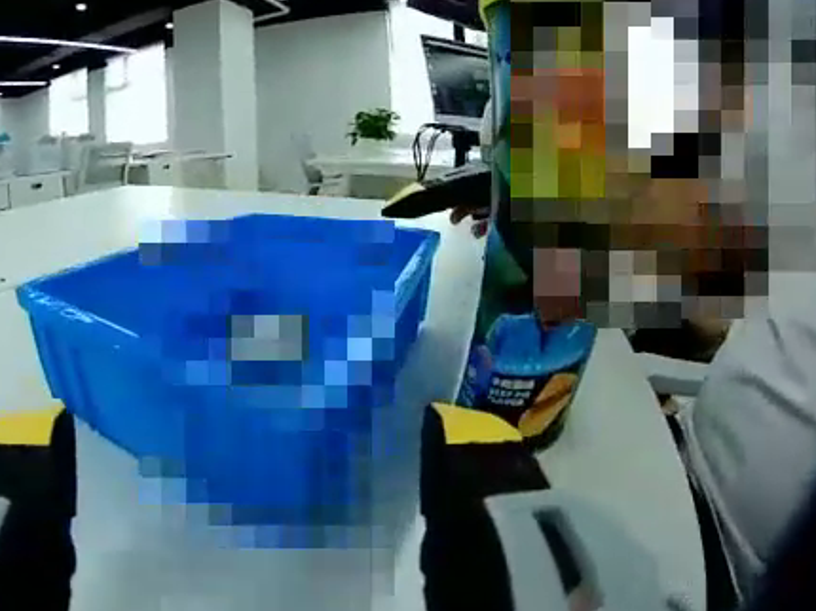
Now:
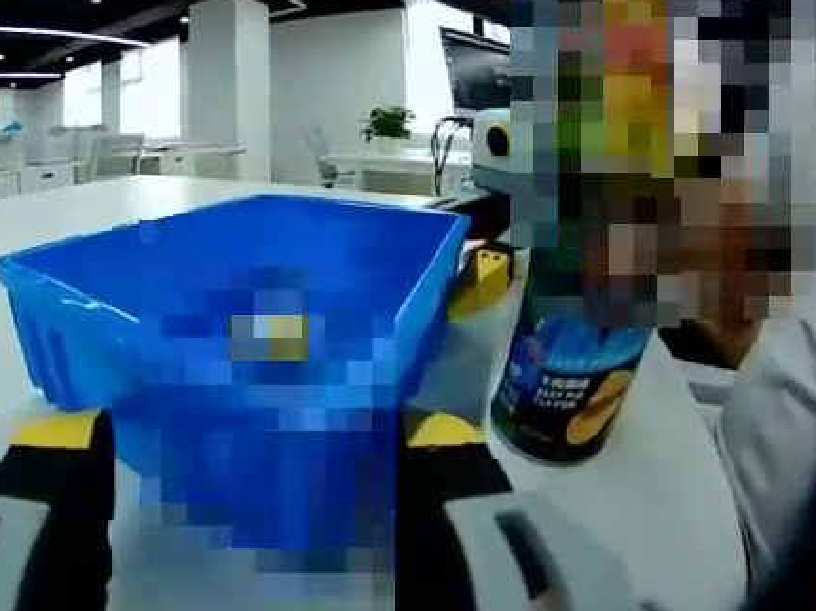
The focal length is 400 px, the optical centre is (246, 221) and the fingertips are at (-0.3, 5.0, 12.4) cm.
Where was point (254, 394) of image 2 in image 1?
[245, 393]
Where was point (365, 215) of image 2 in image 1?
[346, 233]
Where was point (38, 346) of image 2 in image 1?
[58, 361]
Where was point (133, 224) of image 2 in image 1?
[134, 249]
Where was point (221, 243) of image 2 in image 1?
[215, 266]
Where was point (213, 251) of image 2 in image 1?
[206, 269]
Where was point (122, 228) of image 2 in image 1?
[124, 253]
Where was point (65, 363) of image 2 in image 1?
[84, 374]
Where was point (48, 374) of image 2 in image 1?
[67, 384]
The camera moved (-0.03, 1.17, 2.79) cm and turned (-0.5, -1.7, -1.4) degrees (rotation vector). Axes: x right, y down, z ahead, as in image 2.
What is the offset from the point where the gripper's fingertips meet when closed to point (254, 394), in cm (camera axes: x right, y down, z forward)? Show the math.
Match in image 1: (245, 393)
Lens distortion: small
Corrected for the turn = (245, 393) rotated by (0.5, 1.7, 1.4) degrees = (253, 389)
Shift in y = 389 - 394 = -5 px, too small to triangulate
Depth by eye: about 8.9 cm
Right of the camera: about 0.2 cm
Down from the camera: about 4.1 cm
From the fingertips = (right, down, depth) - fingertips = (0.2, 4.1, 8.9) - (-0.3, 5.0, 12.4) = (0.5, -0.9, -3.5) cm
Between the fingers? maybe
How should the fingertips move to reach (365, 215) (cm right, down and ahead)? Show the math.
Match in image 1: (346, 233)
Lens distortion: too large to triangulate
Depth by eye: about 27.3 cm
Right of the camera: about 8.4 cm
Down from the camera: about -0.4 cm
From the fingertips = (right, down, depth) - fingertips = (8.4, -0.4, 27.3) - (-0.3, 5.0, 12.4) = (8.7, -5.4, 14.9) cm
Between the fingers? no
